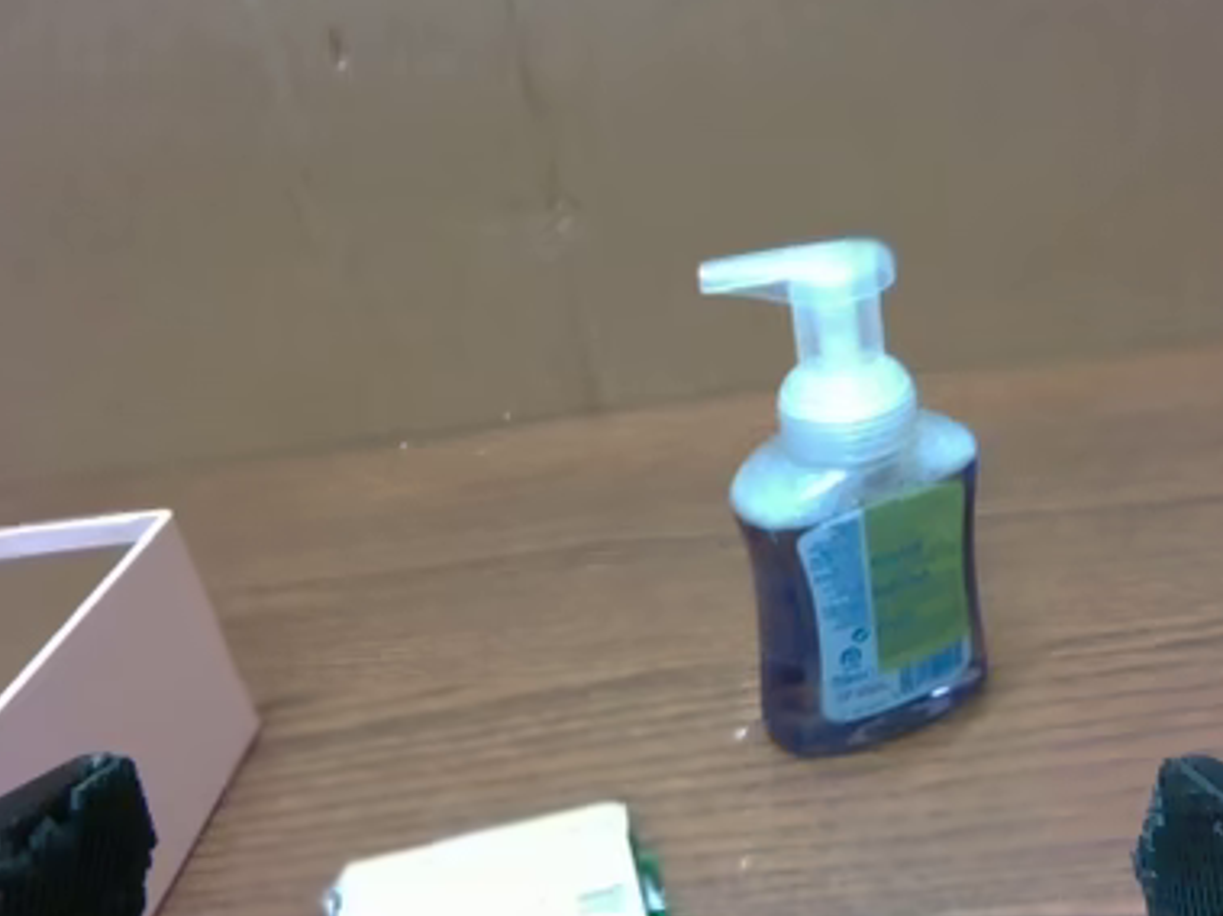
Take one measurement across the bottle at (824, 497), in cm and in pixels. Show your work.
Actual size ≈ 7.7 cm
Edges: (732, 511), (975, 475)
Size in the image = √((975 − 732)² + (511 − 475)²) = 246 px
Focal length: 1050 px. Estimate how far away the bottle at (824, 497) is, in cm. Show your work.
Distance = focal length × actual size ÷ size in the image = 1050 × 7.7 ÷ 246 = 32.9 cm
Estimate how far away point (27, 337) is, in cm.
66.4
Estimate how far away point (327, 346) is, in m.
0.649
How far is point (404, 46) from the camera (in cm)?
56.4
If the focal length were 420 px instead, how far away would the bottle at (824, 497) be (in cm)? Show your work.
Distance = focal length × actual size ÷ size in the image = 420 × 7.7 ÷ 246 = 13.1 cm
